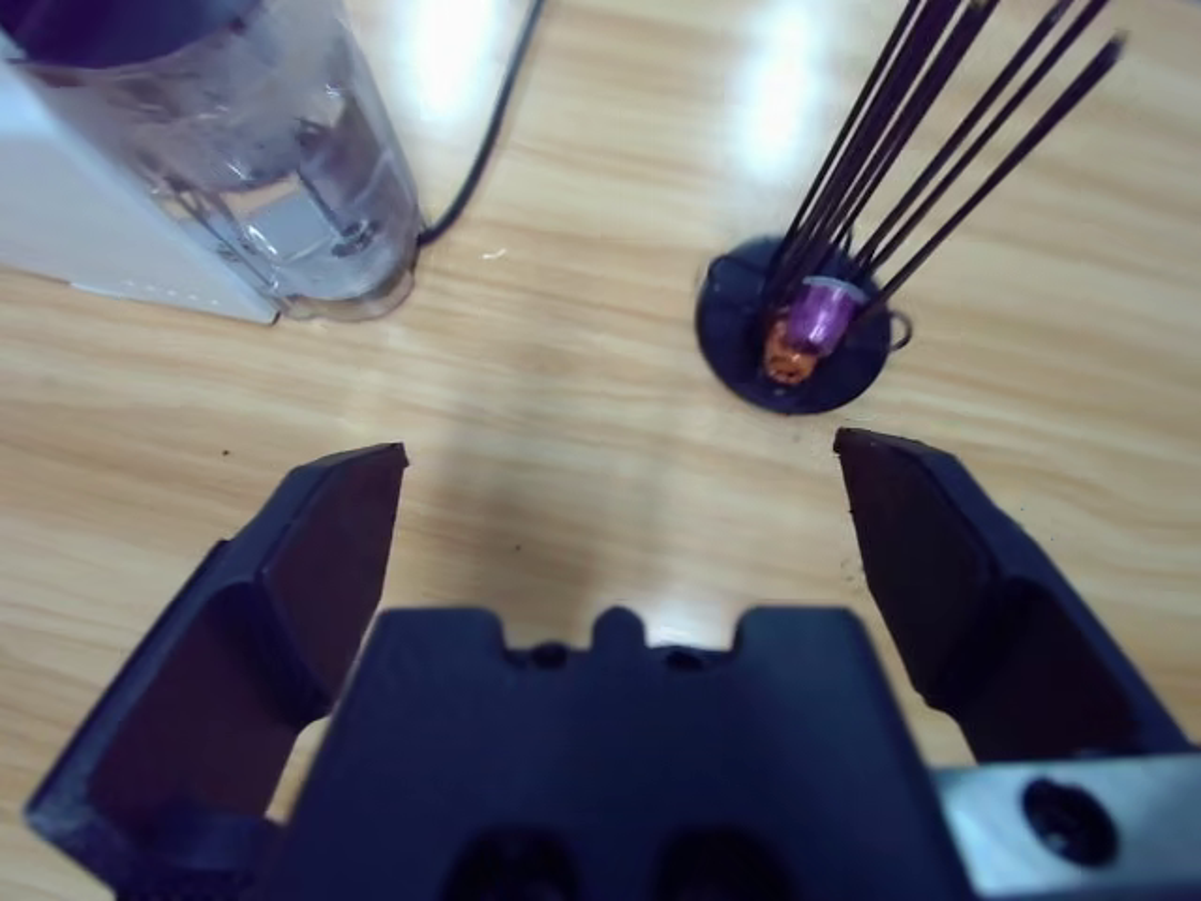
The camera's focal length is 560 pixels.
1. How much jaw opening does the purple capsule require?
25 mm.
2. Give me the depth of the purple capsule.
248 mm.
